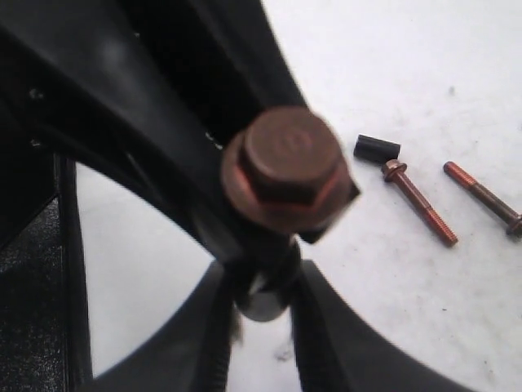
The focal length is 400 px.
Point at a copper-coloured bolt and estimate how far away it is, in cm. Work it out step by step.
Position in the image: (394, 169)
Edges: (386, 163), (457, 238)
Apparent size = √((457 − 386)² + (238 − 163)²) = 103 px
Real size ≈ 7.2 cm
Depth = focal length × real size ÷ apparent size = 400 × 7.2 ÷ 103 = 28.0 cm
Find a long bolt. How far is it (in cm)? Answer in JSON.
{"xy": [453, 171], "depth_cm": 31.6}
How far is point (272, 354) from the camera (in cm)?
23.7
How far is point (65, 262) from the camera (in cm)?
26.9
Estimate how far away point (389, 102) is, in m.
0.376
